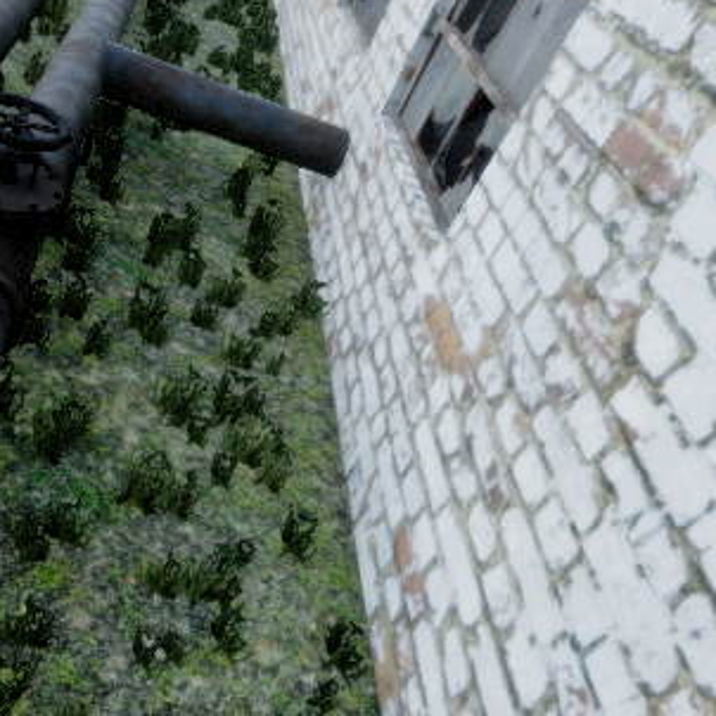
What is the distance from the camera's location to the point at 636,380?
376 centimetres

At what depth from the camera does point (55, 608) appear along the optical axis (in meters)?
4.24

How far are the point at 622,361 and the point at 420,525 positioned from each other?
71.2 inches

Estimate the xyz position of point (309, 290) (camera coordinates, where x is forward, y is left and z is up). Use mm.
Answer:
(7914, 549, 684)

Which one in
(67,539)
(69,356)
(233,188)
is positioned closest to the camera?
(67,539)

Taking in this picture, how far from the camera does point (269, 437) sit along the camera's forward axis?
5792mm

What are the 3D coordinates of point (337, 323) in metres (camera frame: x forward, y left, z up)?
(7.69, 0.25, 0.33)

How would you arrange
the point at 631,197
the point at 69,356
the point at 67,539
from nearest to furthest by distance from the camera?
the point at 631,197
the point at 67,539
the point at 69,356

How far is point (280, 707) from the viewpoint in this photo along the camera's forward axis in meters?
4.49

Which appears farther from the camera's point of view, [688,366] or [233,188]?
[233,188]

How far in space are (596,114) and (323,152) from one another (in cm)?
478

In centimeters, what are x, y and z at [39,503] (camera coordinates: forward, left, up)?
(473, 213, -98)

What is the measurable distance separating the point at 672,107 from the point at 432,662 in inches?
126

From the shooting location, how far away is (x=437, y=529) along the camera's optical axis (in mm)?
4880

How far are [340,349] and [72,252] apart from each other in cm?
269

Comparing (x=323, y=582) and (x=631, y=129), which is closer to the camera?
(x=631, y=129)

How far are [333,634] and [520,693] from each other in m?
1.47

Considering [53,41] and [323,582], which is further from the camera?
[53,41]

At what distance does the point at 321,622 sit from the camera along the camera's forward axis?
513cm

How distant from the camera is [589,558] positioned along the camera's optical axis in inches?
144

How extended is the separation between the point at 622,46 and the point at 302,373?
3781 mm

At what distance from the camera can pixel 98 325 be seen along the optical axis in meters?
6.01

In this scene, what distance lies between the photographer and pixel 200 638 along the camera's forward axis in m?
4.57
